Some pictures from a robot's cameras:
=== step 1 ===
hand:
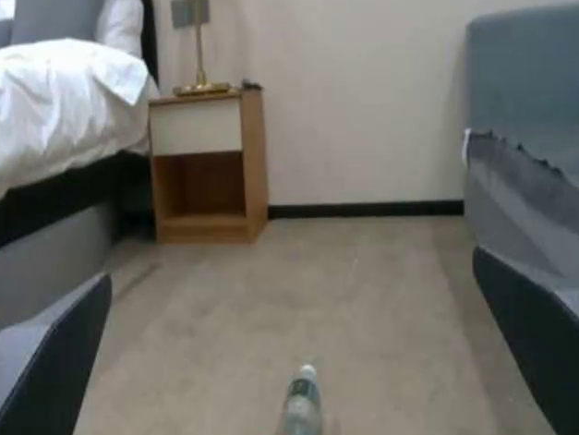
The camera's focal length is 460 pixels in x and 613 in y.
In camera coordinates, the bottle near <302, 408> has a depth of 0.7 m.
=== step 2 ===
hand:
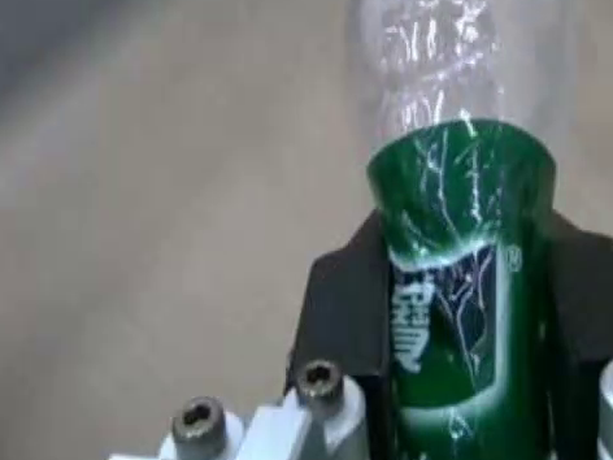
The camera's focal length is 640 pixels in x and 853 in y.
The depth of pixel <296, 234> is 0.5 m.
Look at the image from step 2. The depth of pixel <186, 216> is 0.6 m.
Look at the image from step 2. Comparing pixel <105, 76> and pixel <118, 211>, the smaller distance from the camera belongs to pixel <118, 211>.
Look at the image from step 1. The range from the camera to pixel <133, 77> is 1.5 m.
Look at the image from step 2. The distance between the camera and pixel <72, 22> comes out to 0.8 m.
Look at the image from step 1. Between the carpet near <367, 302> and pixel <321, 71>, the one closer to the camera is the carpet near <367, 302>.
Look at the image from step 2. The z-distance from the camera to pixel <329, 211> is 0.5 m.
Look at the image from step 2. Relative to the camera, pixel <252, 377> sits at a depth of 0.5 m.
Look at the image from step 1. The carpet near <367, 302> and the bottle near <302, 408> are 0.5 m apart.
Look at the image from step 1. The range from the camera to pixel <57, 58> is 1.4 m.
